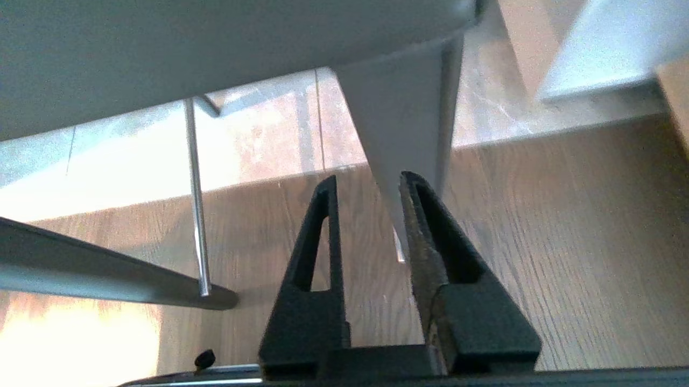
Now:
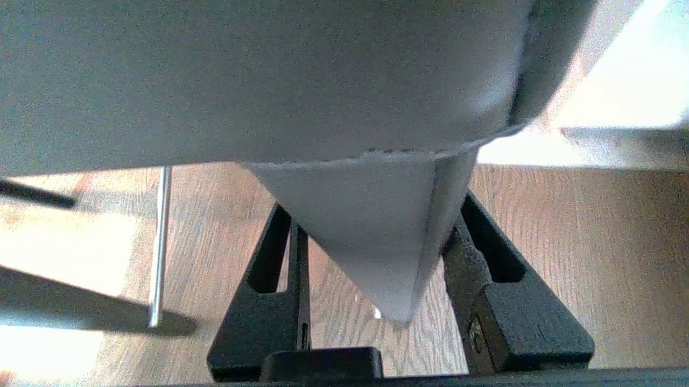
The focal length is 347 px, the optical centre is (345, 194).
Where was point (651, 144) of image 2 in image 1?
[625, 95]
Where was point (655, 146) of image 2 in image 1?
[629, 96]
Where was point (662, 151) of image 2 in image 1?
[637, 99]
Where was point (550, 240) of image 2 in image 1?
[552, 205]
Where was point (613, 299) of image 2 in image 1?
[620, 248]
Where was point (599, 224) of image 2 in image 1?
[593, 181]
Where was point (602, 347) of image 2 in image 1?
[619, 293]
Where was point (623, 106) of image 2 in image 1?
[595, 69]
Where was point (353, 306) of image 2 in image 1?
[384, 306]
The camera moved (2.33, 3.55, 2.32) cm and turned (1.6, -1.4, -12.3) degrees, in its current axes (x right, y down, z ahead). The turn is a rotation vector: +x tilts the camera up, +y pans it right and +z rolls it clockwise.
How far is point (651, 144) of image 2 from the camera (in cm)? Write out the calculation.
Same point in image 1: (625, 95)
Lens distortion: small
Without the rotation = (625, 95) rotated by (-1.6, 1.4, 12.3) degrees = (652, 167)
Disparity in y = 167 - 144 = 23 px
Pixels from centre = 167 - 194 = -27 px
Depth = (focal length × move down - pixels from centre × move ahead) / disparity = (347 × 3.55 - (-27) × 2.32) / 23 = (1231.85 - (-62.64)) / 23 = 1294.49 / 23 = 56.3 cm
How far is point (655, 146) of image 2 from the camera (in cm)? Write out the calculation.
Same point in image 1: (629, 96)
Lens distortion: small
Without the rotation = (629, 96) rotated by (-1.6, 1.4, 12.3) degrees = (656, 169)
Disparity in y = 169 - 146 = 23 px
Pixels from centre = 169 - 194 = -25 px
Depth = (focal length × move down - pixels from centre × move ahead) / disparity = (347 × 3.55 - (-25) × 2.32) / 23 = (1231.85 - (-58)) / 23 = 1289.85 / 23 = 56.1 cm
